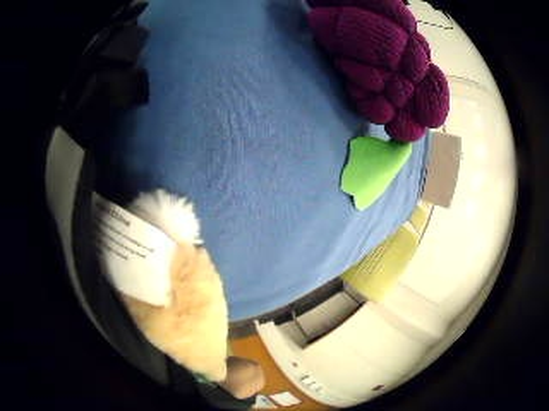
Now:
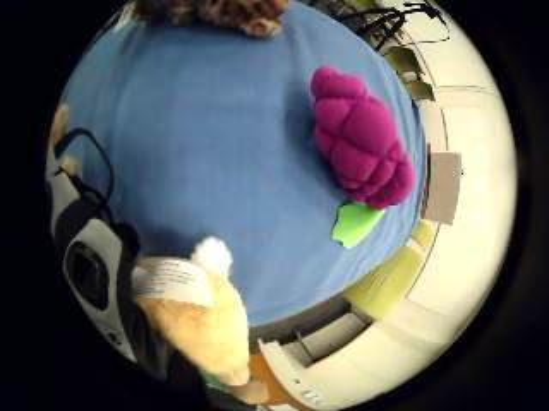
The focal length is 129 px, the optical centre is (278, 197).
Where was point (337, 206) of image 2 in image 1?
[347, 139]
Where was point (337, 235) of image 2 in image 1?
[347, 185]
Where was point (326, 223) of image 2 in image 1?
[334, 165]
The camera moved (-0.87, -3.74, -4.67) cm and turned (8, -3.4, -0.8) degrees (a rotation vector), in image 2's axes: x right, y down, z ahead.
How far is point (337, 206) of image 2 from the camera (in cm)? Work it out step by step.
Match in image 1: (347, 139)
Lens distortion: too large to triangulate
Estimated depth ≈ 12.7 cm
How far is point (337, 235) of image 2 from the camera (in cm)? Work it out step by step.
Match in image 1: (347, 185)
Lens distortion: small
With the camera's turn undone = (347, 185) rotated by (-8, 3.4, 0.8) degrees = (357, 204)
Parallax in y = 204 - 235 = -31 px
Pixels from centre = 204 - 197 = 7 px
Depth = (focal length × move down - pixels from centre × move ahead) / parallax = (129 × (-3.74) - 7 × (-4.67)) / (-31) = (-482.46 - (-32.69)) / (-31) = -449.77 / (-31) = 14.5 cm
